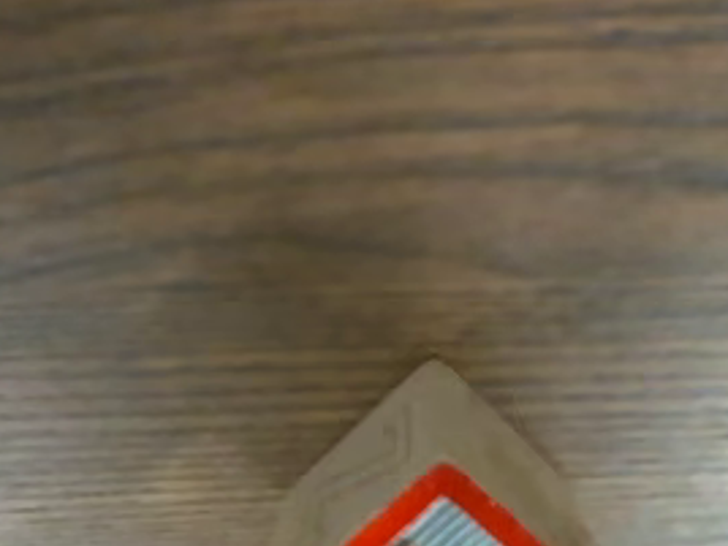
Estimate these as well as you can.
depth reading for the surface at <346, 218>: 0.114 m.
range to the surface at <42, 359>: 0.120 m.
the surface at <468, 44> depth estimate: 0.109 m.
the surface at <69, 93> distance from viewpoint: 0.112 m.
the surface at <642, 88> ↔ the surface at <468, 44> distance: 0.022 m.
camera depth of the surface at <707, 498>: 0.121 m.
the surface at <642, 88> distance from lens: 0.109 m.
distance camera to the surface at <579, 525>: 0.113 m.
